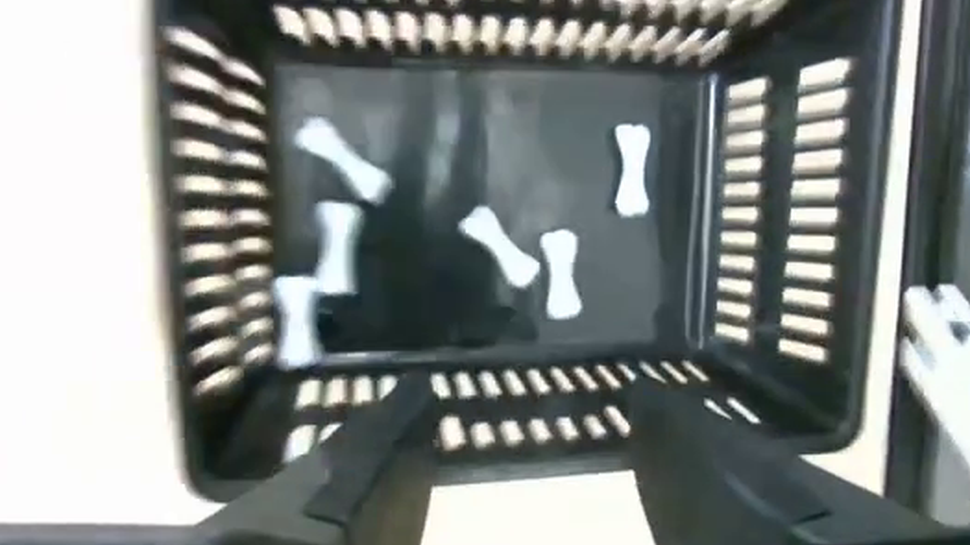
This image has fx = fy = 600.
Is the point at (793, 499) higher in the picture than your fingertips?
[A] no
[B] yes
A
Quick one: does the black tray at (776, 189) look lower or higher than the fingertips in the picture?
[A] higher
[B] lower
A
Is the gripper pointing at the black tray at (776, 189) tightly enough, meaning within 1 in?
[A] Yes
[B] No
B
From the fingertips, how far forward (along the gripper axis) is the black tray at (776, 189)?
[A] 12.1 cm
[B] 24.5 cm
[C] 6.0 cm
C
